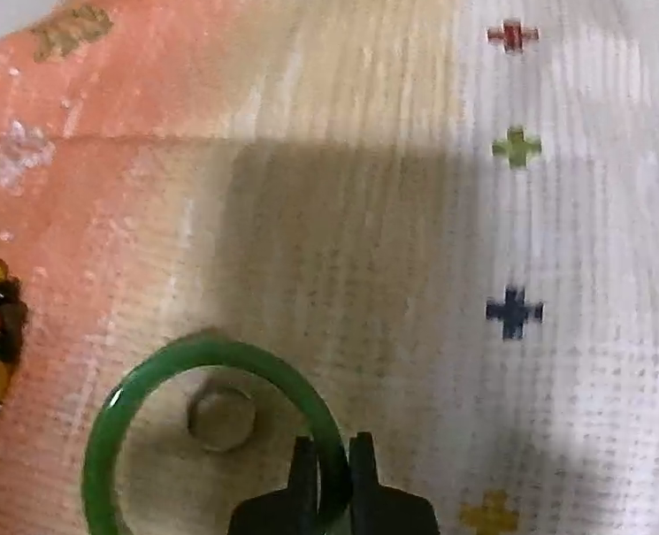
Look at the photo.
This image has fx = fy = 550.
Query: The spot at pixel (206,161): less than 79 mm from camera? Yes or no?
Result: no
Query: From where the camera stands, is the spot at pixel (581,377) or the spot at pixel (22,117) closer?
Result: the spot at pixel (581,377)
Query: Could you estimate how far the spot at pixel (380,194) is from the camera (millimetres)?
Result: about 167 mm
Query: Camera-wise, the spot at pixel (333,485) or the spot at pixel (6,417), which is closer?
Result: the spot at pixel (333,485)
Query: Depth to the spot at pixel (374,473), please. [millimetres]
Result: about 101 mm
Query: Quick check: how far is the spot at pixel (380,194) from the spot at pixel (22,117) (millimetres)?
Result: about 158 mm
